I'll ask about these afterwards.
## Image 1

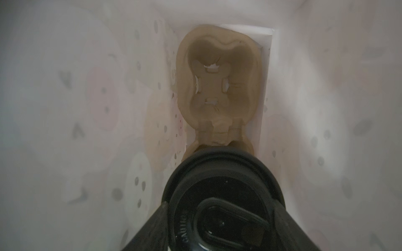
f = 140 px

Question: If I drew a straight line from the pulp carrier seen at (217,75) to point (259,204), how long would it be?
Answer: 0.171 meters

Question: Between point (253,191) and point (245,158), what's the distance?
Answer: 0.020 meters

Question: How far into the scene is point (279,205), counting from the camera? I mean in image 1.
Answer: 0.085 meters

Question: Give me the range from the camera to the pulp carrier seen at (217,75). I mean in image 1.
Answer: 0.209 meters

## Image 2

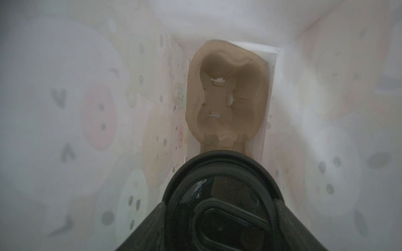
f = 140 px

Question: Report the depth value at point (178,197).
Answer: 0.087 meters

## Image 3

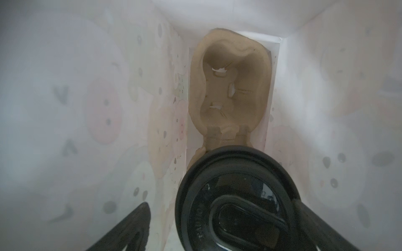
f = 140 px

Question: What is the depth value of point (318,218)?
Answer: 0.072 meters

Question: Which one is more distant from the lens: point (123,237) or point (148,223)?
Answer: Point (148,223)

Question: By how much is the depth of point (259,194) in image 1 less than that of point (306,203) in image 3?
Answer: 0.051 meters

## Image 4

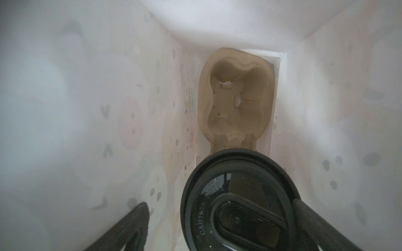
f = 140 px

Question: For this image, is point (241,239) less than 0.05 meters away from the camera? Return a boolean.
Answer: False

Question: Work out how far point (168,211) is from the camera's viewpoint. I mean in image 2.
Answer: 0.086 meters

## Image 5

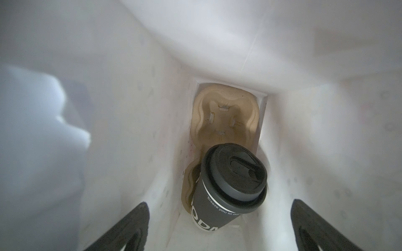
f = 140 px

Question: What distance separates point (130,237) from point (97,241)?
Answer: 0.018 meters

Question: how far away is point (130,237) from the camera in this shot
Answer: 0.076 meters

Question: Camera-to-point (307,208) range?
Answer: 0.079 meters

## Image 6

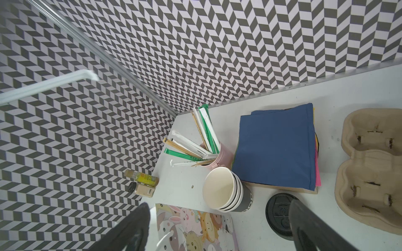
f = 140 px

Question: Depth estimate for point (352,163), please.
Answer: 0.260 meters

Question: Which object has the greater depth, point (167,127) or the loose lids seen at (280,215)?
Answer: Point (167,127)

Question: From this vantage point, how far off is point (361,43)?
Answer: 0.362 meters

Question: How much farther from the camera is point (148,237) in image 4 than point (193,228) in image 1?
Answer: 0.045 meters

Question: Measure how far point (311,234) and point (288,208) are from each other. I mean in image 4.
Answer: 0.019 meters

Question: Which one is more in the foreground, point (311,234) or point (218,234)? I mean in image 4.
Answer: Point (311,234)

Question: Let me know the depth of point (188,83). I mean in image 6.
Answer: 0.647 meters

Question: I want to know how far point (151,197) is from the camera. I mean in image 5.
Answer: 0.144 meters

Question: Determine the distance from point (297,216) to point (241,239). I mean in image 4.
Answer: 0.037 meters

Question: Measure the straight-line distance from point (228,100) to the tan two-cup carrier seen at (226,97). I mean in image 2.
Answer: 0.004 meters

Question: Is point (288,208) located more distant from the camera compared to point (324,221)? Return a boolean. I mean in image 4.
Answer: True

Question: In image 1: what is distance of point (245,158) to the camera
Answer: 0.094 meters

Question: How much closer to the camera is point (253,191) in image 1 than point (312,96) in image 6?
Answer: 0.359 meters

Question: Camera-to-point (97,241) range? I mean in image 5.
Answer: 0.062 meters

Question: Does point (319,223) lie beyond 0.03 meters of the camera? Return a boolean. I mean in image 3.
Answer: True

